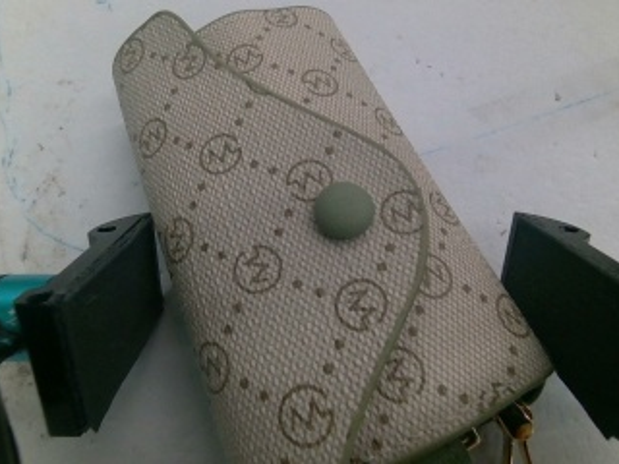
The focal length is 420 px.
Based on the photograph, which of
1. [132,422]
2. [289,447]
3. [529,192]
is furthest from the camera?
[529,192]

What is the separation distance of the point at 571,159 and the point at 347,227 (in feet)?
0.279

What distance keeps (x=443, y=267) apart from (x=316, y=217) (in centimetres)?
2.5

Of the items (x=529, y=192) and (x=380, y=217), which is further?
(x=529, y=192)

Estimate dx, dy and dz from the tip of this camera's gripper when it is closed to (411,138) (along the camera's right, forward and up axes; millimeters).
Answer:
(24, 6, 34)

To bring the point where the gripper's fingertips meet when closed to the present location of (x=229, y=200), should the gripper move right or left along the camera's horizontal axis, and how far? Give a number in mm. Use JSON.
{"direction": "left", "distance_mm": 19}

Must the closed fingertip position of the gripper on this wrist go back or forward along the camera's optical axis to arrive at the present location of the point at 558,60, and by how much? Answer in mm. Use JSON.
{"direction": "forward", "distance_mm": 21}

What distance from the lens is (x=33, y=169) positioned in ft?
0.359

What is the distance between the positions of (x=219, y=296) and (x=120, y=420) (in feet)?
0.132

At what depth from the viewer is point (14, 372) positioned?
8.2cm

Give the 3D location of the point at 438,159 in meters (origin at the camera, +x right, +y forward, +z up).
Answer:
(0.035, 0.117, 0.020)

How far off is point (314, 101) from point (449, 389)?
60mm

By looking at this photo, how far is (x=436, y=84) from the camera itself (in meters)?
0.128

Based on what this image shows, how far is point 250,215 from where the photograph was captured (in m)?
0.074

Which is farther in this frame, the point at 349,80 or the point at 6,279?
the point at 349,80

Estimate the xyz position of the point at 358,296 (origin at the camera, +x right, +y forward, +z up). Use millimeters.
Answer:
(8, 67, -10)

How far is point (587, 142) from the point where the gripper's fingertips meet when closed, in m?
0.081

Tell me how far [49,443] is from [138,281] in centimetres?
3.7

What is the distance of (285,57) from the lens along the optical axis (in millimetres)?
95

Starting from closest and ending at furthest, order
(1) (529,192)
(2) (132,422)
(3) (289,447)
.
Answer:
(3) (289,447), (2) (132,422), (1) (529,192)

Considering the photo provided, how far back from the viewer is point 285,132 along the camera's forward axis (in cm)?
7.9

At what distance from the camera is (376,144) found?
0.079 metres

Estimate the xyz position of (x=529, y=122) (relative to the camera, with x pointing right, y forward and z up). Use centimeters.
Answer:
(6.3, 12.4, 3.2)

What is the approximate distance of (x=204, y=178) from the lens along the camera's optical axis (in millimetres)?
77

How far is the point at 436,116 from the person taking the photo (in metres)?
0.123

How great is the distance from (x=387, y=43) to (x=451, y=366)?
0.346ft
